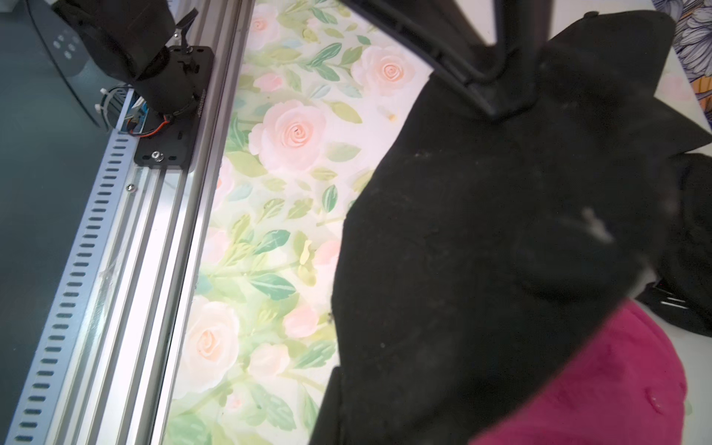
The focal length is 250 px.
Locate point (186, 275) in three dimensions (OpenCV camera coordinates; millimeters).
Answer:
(-194, 48, 297)

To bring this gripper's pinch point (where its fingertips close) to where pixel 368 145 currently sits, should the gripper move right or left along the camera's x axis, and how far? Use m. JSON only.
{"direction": "right", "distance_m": 0.026}

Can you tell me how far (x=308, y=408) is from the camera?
258mm

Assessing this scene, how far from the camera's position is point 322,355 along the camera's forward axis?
272mm

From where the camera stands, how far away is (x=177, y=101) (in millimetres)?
329

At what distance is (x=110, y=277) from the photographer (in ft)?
0.96

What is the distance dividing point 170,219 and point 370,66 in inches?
13.94

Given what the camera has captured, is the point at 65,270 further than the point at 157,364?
Yes

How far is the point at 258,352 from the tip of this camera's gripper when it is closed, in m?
0.21

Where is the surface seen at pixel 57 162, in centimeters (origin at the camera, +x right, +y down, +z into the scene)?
(-39.4, -8.8, 33.5)

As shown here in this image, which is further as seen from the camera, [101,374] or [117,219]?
[117,219]

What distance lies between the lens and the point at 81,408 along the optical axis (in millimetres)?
256

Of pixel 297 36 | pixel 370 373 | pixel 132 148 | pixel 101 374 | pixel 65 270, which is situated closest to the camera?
pixel 370 373

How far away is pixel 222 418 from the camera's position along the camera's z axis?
0.836 ft

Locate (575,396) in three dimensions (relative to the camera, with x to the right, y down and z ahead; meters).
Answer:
(0.168, 0.113, 0.184)

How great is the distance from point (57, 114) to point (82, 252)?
0.695 feet

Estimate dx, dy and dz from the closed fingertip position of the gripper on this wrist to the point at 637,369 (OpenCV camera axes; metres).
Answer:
(0.224, 0.048, 0.098)

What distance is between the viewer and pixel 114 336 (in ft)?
0.91

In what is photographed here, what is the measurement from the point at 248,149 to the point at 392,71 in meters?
0.25

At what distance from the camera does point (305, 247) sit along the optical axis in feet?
1.00

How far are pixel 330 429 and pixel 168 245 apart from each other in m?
0.33

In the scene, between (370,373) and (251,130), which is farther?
(251,130)

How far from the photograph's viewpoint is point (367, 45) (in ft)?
1.32

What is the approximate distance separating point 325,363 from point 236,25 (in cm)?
50.3

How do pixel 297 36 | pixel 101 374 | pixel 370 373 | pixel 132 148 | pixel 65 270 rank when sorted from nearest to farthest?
1. pixel 370 373
2. pixel 101 374
3. pixel 65 270
4. pixel 132 148
5. pixel 297 36

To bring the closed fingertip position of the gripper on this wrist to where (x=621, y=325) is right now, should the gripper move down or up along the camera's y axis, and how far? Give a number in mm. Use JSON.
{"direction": "down", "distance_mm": 23}

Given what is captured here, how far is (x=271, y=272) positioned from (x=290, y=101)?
23.7cm
